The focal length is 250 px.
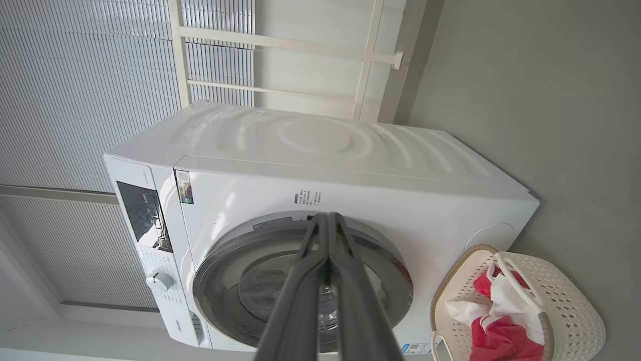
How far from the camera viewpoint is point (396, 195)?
42.3cm

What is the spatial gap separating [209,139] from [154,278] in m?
0.308

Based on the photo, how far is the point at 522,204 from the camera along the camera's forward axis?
42.8 centimetres

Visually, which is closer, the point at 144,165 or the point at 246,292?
the point at 144,165

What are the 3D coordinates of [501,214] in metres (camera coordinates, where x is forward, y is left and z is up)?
(0.441, -0.332, -0.065)

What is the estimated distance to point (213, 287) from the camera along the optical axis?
0.479 m

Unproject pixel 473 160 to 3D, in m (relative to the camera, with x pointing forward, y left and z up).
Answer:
(0.531, -0.337, 0.040)

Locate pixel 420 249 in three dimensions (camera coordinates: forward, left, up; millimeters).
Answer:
(488, -202, -140)

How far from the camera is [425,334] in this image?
0.637 m

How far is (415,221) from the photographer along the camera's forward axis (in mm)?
452

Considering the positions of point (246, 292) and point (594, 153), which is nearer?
point (594, 153)

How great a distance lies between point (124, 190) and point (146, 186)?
0.132 ft

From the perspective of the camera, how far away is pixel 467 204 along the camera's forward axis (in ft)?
1.413

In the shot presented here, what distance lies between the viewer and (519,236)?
470 mm

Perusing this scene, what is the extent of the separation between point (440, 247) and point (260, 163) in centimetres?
38.3

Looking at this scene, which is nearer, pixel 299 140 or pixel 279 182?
pixel 279 182

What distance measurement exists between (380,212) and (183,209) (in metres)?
0.354

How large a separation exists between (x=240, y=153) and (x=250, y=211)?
0.359ft

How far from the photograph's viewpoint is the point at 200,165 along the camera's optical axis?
41.0 centimetres

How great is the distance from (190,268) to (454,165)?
583 millimetres

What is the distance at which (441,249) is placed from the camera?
48.6 cm
